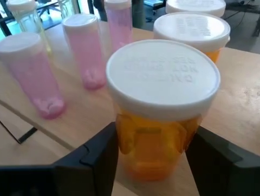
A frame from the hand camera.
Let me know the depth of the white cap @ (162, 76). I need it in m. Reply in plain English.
Its depth is about 0.066 meters.
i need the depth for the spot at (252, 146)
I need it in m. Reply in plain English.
The camera is 0.115 meters from the spot at (252, 146).
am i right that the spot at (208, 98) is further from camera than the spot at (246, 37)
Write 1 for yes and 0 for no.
0
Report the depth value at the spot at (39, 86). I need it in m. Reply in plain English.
Close to 0.123 meters.
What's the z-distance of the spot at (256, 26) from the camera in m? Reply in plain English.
I'd say 2.362 meters.
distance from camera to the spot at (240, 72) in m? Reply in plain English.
Close to 0.174 meters.
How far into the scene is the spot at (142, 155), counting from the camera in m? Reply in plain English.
It's about 0.085 meters away.
